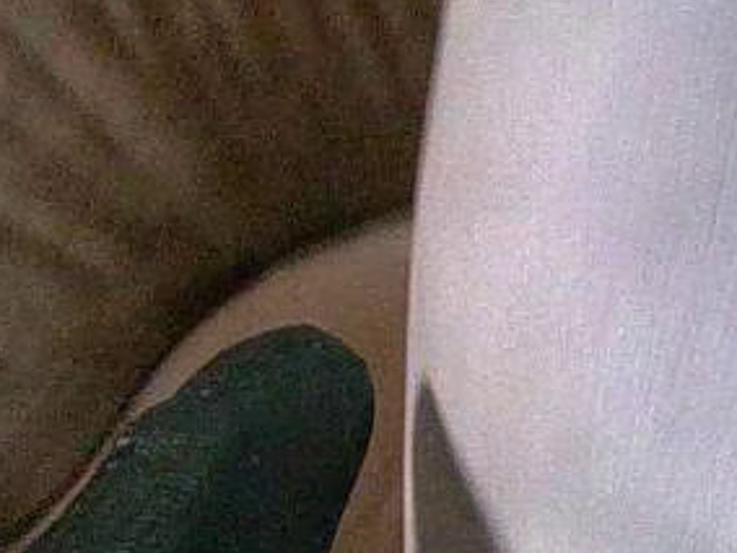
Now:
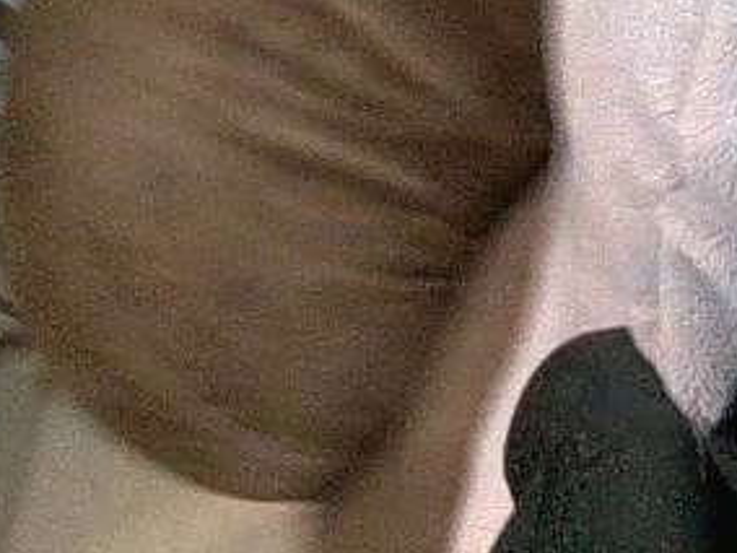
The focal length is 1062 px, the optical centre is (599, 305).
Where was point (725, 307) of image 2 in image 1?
moved
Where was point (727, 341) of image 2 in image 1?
moved
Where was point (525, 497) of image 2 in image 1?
on the gripper
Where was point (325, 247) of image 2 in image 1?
out of view
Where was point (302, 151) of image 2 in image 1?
out of view
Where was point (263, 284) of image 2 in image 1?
out of view
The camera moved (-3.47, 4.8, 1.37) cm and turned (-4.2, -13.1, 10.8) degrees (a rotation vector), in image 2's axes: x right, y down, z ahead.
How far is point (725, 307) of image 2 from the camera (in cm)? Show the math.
Match in image 1: it moved, so can't triangulate
Depth by eye ~ 7.8 cm
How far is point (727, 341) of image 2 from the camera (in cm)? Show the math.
Match in image 1: it moved, so can't triangulate
Depth by eye ~ 7.8 cm
